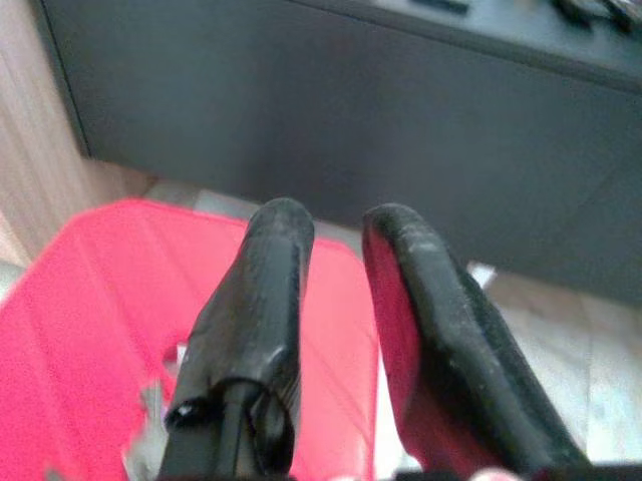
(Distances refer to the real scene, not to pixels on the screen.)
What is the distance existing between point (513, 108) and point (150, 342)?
0.458 metres

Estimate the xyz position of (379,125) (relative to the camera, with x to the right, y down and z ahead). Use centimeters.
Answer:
(8.2, -14.0, 53.4)

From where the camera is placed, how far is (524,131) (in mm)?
493

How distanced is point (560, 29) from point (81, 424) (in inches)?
23.14

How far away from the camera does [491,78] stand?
1.507 feet

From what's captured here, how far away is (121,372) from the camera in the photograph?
24.3 centimetres

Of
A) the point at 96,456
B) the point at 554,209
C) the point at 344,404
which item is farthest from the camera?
the point at 554,209

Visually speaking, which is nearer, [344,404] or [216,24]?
[344,404]

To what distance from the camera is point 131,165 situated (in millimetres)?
701

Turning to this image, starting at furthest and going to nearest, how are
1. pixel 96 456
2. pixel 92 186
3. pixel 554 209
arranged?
1. pixel 92 186
2. pixel 554 209
3. pixel 96 456

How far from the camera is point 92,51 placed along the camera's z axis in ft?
1.833

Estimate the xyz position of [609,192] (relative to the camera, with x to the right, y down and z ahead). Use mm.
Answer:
(383, -50, 524)

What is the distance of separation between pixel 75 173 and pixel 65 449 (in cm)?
56.4

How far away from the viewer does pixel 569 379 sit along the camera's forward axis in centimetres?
80.2

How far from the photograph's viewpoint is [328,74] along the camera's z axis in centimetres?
50.1

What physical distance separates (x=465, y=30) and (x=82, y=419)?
0.481 m

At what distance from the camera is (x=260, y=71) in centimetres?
52.1

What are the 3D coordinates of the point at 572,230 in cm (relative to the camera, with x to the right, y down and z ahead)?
(36.8, 0.0, 57.8)

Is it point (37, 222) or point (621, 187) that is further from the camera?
point (37, 222)

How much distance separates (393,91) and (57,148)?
1.642ft

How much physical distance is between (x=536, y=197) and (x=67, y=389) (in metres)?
0.568

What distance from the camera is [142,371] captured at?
24.5 cm

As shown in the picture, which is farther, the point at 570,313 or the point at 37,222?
the point at 570,313
